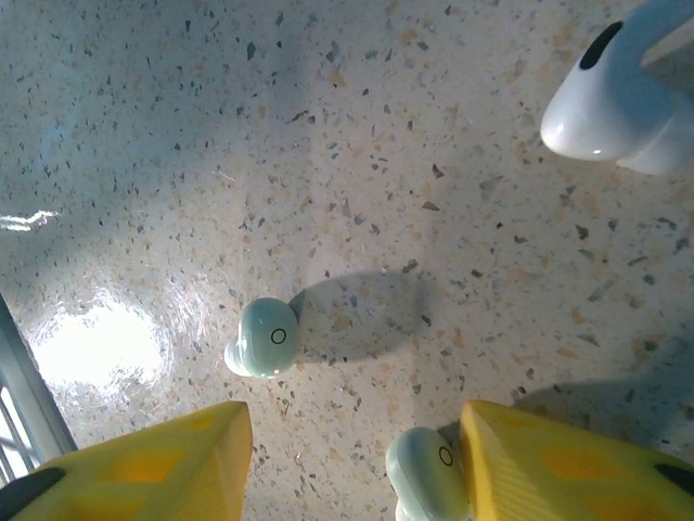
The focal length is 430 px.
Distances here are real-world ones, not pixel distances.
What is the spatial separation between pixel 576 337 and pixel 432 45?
66mm

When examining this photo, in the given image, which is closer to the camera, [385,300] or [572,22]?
[572,22]

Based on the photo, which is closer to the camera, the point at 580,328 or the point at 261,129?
the point at 580,328

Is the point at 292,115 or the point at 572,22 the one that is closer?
the point at 572,22

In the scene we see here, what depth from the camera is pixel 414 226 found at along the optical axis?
0.315 ft

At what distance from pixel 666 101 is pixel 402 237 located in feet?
0.173

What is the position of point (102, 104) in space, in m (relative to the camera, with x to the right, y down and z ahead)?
(-0.090, -0.058, 0.153)

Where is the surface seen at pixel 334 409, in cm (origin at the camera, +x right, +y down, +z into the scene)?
(-0.4, 3.9, 11.5)

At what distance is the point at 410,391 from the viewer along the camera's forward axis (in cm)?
10.2

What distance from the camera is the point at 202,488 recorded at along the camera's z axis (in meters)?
0.065

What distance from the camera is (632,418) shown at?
7.8cm

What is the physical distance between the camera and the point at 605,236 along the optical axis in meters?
0.077

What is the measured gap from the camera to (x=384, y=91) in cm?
9.6

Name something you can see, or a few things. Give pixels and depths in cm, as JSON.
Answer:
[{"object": "white stemmed earbud", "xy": [607, 103], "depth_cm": 6.3}]

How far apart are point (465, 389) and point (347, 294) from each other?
0.036 metres

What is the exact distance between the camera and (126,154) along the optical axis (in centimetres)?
15.0

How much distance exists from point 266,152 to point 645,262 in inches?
3.58

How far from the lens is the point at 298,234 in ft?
0.373
